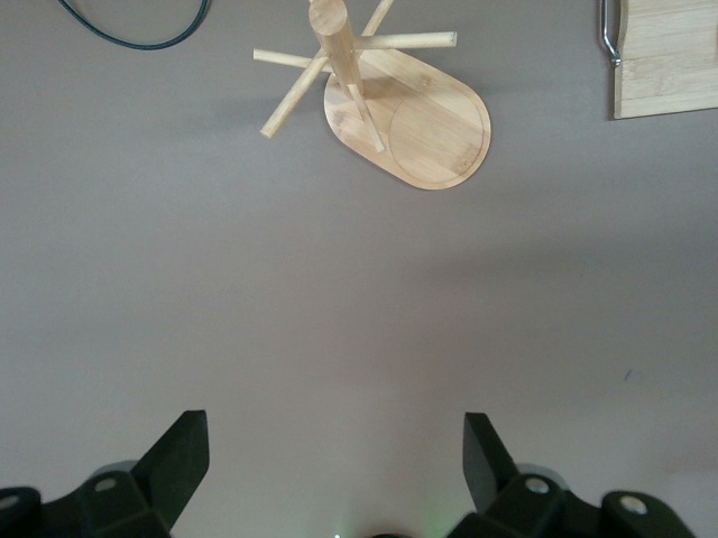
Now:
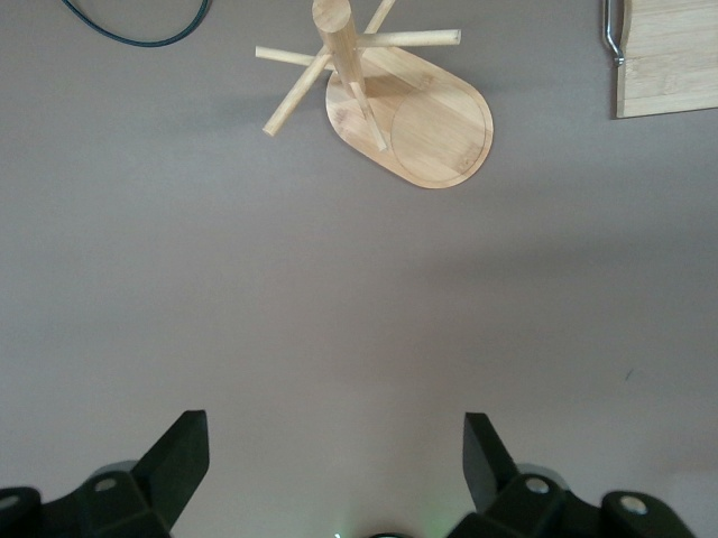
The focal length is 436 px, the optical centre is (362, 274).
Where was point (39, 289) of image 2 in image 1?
[39, 291]
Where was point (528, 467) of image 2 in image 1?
[528, 467]
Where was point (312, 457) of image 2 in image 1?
[312, 458]
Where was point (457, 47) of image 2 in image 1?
[454, 49]
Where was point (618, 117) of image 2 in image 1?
[616, 118]
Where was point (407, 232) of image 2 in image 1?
[406, 233]
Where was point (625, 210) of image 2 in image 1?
[623, 210]
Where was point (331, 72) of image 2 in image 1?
[329, 74]
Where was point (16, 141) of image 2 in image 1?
[16, 144]
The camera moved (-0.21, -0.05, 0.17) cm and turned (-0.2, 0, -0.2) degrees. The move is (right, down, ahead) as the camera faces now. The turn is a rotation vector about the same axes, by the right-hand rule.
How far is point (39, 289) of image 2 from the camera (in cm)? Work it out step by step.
Match in image 1: (39, 291)
Lens distortion: small
Without the rotation = (39, 291) rotated by (0.2, 0, 0.2) degrees = (39, 288)
Disparity in y = 288 − 289 = -1 px, too small to triangulate
Depth by eye ≈ 62.5 cm
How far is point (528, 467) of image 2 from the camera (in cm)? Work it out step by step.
Match in image 1: (528, 467)
Lens distortion: small
Without the rotation = (528, 467) rotated by (0.2, 0, 0.2) degrees = (527, 466)
Disparity in x = 527 − 528 = -1 px, too small to triangulate
Depth by eye ≈ 66.8 cm
